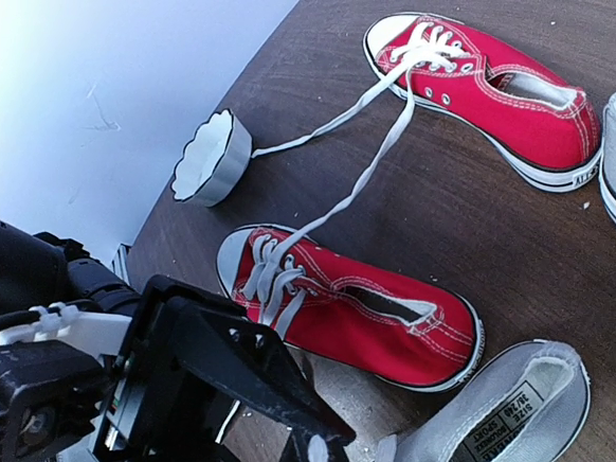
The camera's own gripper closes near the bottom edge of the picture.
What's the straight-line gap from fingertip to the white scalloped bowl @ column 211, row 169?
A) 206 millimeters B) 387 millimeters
B
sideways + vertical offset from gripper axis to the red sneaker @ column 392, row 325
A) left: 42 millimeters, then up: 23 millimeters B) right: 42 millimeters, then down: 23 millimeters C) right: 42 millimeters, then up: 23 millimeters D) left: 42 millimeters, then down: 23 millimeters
B
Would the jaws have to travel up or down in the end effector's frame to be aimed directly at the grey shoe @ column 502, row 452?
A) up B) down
B
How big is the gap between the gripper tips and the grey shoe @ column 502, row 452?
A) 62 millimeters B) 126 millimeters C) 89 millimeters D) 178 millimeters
C
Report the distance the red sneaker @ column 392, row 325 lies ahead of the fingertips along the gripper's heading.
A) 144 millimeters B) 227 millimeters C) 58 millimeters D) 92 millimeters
D
